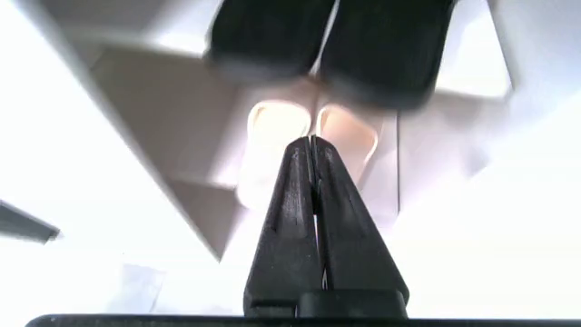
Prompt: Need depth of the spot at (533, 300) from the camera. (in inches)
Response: 25.5 inches

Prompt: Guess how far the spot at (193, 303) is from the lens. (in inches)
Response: 25.9 inches

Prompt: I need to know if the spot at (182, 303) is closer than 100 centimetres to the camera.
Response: Yep

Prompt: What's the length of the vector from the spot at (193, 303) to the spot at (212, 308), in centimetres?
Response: 4.4 centimetres

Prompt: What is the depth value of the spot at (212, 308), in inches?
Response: 25.7 inches

